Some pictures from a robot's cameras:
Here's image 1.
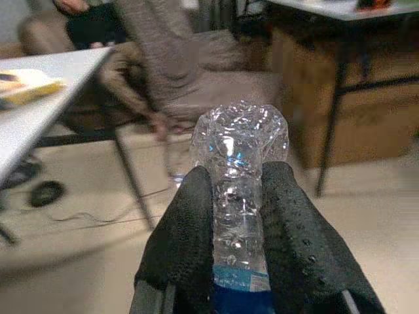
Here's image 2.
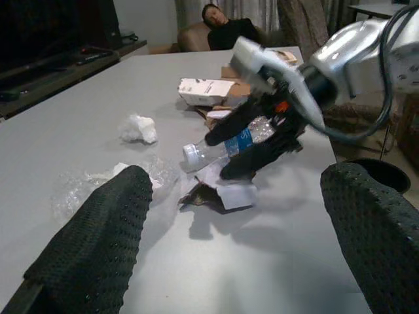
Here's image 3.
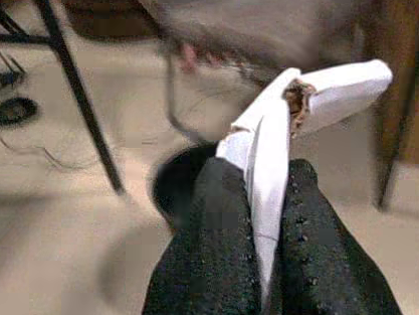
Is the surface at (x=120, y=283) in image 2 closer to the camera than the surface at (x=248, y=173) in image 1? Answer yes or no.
yes
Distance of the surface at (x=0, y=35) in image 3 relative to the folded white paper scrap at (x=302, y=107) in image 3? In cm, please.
93.0 cm
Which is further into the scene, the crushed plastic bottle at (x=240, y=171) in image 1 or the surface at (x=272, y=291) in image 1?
the crushed plastic bottle at (x=240, y=171) in image 1
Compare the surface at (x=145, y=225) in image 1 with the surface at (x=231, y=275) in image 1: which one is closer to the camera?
the surface at (x=231, y=275) in image 1
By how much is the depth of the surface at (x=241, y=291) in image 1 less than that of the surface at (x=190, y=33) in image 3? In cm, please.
90.0 cm
